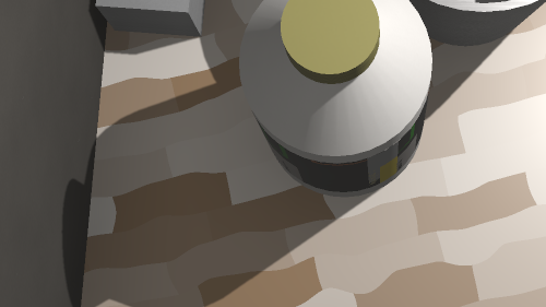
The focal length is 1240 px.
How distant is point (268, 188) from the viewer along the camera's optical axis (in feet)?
1.672

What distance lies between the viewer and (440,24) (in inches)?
18.25

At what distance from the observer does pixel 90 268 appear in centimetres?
51.1

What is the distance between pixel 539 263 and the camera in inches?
19.48

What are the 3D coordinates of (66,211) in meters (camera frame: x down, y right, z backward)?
(0.022, -0.078, -0.478)

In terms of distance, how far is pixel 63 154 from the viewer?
0.470 m

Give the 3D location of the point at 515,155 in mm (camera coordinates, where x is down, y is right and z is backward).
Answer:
(1, 99, -503)

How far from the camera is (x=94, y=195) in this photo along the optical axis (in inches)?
20.30

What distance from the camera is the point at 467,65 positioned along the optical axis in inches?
20.13

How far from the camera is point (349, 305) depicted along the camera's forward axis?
0.499 m

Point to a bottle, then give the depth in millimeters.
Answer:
[337,80], 379 millimeters
